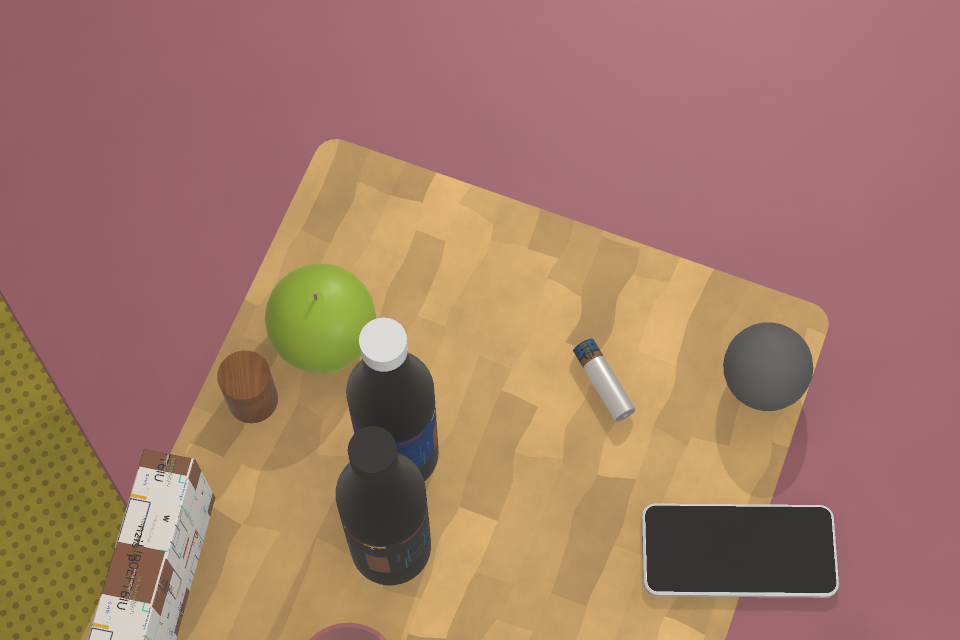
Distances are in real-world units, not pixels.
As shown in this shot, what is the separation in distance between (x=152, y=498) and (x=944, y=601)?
0.575m

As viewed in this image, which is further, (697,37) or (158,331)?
(697,37)

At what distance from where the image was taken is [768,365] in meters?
1.198

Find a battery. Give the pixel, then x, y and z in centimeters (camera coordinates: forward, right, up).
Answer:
[604, 380], at (124.3, 9.4, -4.6)

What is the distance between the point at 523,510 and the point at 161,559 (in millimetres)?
274

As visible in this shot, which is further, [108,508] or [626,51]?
[108,508]

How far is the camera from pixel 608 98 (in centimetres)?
135.8

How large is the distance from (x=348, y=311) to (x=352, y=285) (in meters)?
0.023

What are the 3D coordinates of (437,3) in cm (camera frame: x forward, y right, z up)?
(139.3, -3.6, 26.9)

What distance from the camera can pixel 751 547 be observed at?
1.204 metres

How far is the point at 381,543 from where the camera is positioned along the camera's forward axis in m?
1.090

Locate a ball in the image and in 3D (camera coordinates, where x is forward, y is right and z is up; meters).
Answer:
(768, 366), at (1.198, 0.211, -0.034)

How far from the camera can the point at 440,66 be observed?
1.369 metres

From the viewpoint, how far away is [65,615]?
83.21 inches

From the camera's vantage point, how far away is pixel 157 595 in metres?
1.103

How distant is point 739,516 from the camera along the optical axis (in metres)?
1.213

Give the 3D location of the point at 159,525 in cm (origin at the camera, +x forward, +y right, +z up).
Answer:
(111.8, -21.9, -14.0)

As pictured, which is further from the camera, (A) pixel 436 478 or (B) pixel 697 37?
(B) pixel 697 37

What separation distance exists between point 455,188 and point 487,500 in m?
0.262
